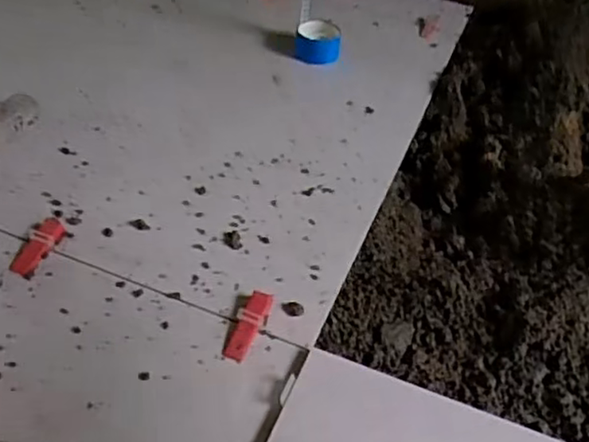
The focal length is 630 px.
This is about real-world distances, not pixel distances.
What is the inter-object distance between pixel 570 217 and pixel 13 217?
0.68 metres

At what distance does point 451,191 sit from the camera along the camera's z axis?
897 mm

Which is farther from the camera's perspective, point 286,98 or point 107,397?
point 286,98

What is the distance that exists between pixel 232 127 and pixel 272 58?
183mm

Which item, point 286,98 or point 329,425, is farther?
point 286,98

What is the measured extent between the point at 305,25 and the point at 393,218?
39.6 centimetres

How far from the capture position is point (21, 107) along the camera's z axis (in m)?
0.88

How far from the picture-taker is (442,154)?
94.1 centimetres

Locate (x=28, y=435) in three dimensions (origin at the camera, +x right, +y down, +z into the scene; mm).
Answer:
(-238, 192, 584)

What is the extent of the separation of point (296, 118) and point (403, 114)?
0.17 m

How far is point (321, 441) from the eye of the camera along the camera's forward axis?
0.58 metres

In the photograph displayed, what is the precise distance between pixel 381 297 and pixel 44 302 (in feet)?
1.20

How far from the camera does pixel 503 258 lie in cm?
77.8

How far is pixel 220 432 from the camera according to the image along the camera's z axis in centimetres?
59.3

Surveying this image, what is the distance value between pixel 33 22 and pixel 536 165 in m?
0.86

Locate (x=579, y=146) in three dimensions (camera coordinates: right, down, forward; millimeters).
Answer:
(436, -113, 951)

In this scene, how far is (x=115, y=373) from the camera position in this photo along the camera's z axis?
633 millimetres

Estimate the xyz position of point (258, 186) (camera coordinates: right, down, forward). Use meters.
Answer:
(-0.047, -0.045, 0.833)

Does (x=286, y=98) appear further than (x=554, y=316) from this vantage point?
Yes

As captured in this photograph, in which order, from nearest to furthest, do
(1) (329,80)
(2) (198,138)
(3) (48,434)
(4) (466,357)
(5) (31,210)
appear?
(3) (48,434), (4) (466,357), (5) (31,210), (2) (198,138), (1) (329,80)

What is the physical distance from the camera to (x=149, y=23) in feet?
3.66

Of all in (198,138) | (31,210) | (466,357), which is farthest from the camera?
(198,138)

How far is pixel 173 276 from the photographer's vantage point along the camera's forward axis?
2.366 ft
